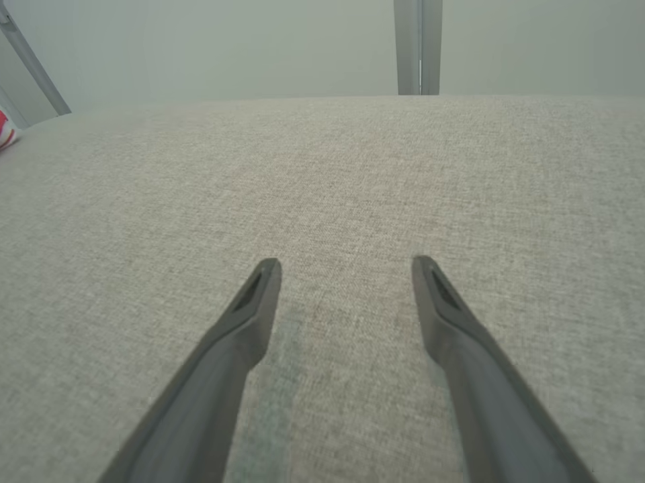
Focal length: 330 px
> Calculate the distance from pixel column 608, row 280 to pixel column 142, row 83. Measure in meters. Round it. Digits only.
0.96
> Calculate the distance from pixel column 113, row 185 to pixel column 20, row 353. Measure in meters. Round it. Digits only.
0.12
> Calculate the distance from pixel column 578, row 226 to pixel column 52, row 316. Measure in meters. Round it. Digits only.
0.22
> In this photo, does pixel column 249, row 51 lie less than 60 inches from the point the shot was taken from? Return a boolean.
True
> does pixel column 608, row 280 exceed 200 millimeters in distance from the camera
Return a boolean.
False
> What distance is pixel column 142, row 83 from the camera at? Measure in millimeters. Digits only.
804
